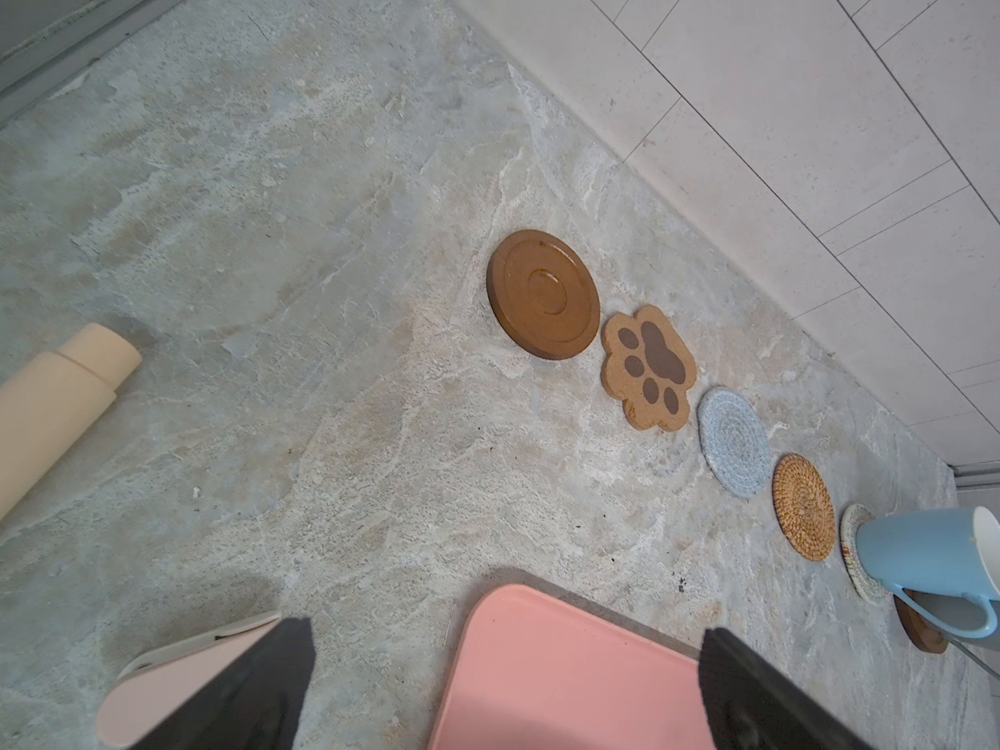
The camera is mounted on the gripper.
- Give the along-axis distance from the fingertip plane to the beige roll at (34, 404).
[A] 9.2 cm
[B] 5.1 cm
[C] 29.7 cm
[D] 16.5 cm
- A
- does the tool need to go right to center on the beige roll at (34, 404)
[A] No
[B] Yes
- A
